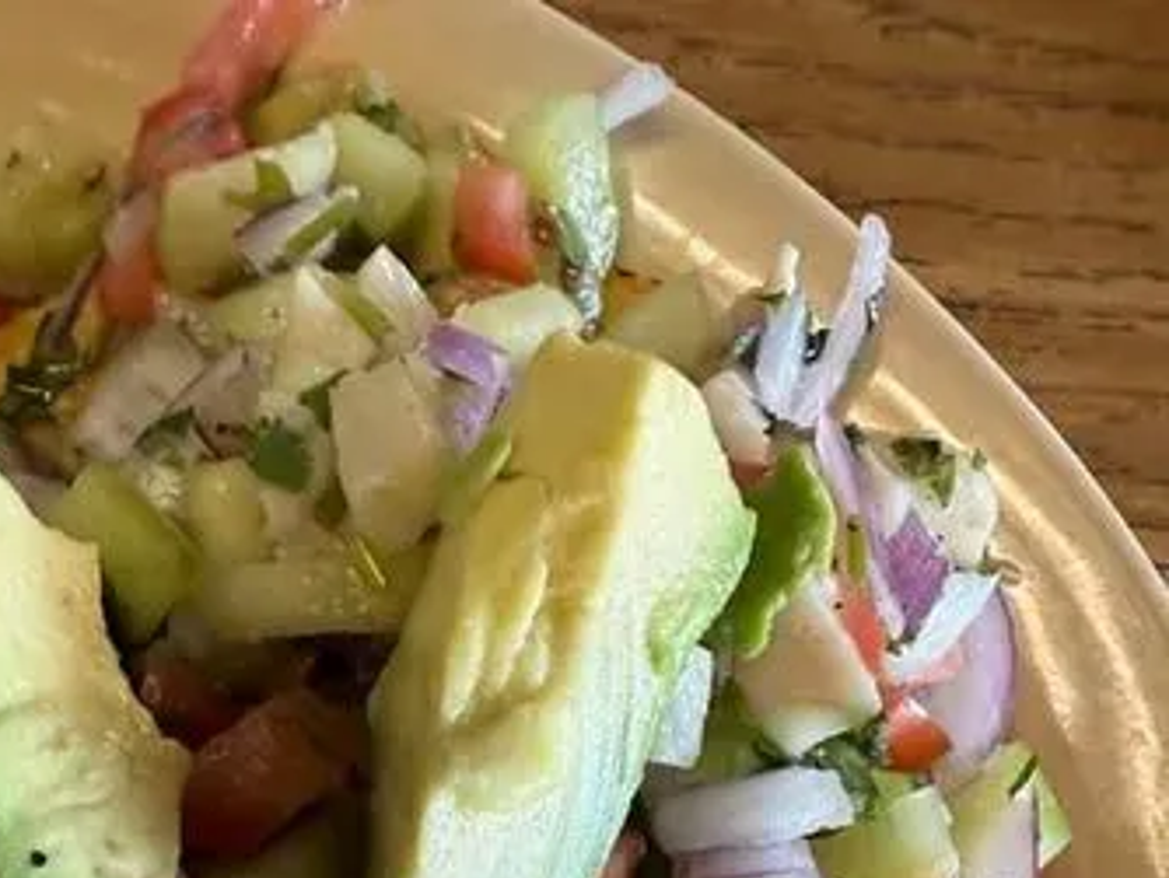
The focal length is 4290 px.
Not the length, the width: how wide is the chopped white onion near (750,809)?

0.6 cm.

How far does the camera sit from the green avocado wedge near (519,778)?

34.7 cm.

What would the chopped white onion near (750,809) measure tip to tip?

1.8 cm.

